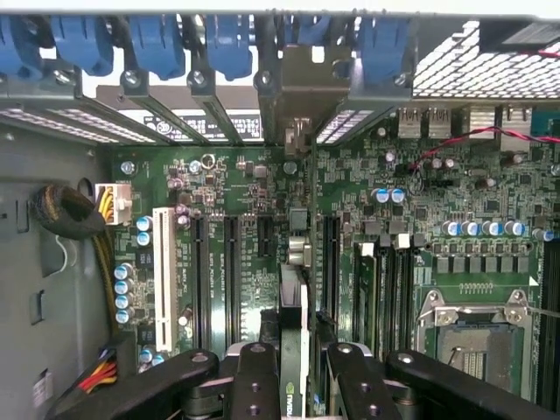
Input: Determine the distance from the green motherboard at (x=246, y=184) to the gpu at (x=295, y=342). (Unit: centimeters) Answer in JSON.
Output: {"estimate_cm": 10.8}
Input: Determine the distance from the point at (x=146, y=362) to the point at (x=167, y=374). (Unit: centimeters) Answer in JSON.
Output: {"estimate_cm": 14.2}
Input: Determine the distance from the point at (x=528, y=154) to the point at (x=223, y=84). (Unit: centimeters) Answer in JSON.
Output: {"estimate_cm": 20.8}
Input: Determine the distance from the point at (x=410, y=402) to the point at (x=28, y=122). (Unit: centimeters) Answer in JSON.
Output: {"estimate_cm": 16.6}
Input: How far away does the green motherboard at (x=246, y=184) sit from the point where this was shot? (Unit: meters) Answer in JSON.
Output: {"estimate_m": 0.214}
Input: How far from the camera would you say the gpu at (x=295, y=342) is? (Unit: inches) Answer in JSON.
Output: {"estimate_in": 5.4}
